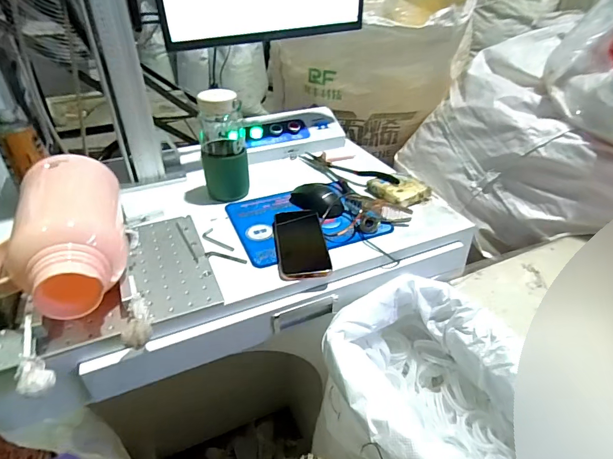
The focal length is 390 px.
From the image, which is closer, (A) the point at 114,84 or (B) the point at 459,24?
(A) the point at 114,84

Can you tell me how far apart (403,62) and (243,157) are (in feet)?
1.907

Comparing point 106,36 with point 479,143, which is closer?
point 106,36

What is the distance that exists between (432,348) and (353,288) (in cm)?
20.4

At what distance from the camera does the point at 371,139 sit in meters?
1.191

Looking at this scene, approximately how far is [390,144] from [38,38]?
144.7cm

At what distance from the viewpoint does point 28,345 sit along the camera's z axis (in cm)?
45.3

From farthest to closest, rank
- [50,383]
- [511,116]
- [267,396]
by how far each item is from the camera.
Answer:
[267,396] > [511,116] > [50,383]

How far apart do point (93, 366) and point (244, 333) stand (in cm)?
19.3

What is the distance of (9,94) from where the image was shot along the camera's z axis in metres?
1.512

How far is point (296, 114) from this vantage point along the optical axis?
0.953m

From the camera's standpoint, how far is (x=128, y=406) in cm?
86.4

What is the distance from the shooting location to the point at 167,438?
938 mm

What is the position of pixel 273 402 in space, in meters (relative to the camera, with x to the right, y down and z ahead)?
(-0.084, 0.442, 1.007)

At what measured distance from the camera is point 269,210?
28.38 inches

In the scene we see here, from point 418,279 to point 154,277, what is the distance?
405 mm

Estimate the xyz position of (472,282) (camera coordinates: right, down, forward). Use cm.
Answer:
(29.7, 9.4, 70.6)

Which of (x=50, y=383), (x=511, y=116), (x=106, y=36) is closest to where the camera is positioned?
(x=50, y=383)

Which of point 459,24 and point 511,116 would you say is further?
point 459,24

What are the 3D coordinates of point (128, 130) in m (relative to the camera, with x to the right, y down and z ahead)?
(-0.341, -0.189, 0.754)

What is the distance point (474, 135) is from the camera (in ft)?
3.008

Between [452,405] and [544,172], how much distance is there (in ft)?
1.749

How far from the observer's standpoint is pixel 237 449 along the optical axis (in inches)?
39.65
